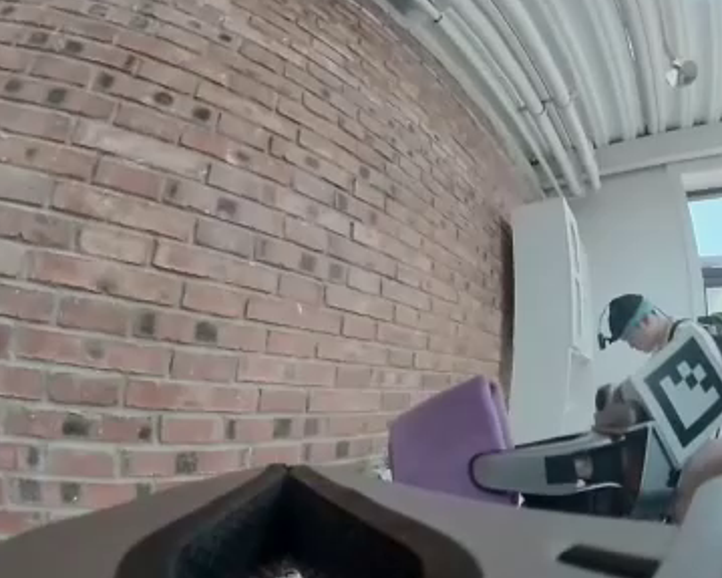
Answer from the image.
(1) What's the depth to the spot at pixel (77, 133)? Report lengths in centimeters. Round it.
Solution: Close to 33 cm.
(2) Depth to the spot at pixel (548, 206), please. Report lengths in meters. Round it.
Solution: 1.40 m from the camera.
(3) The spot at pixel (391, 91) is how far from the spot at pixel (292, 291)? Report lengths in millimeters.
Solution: Around 834 mm, point to point.
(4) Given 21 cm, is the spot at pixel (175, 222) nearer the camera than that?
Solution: No.
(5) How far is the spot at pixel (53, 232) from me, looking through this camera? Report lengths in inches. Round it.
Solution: 12 in or so.
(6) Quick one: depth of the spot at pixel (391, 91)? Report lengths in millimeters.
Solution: Its depth is about 997 mm.
